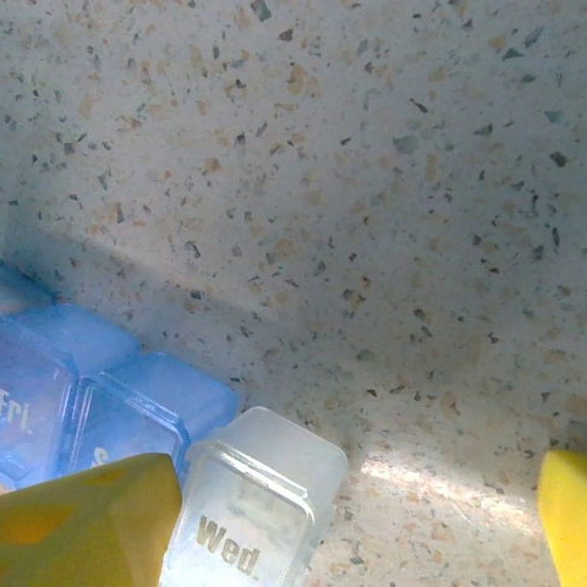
[request] The blue pill box at (31, 357) — how far ahead of the fingertips along the approach axis in centimetres?
[reply] 2.0 cm
[request] To point the jaws dead-on at the blue pill box at (31, 357), how much should they move horizontally and vertically in the gripper frame?
1: left by 7.2 cm and up by 1.4 cm
2: right by 7.2 cm and up by 1.4 cm
[reply] 1
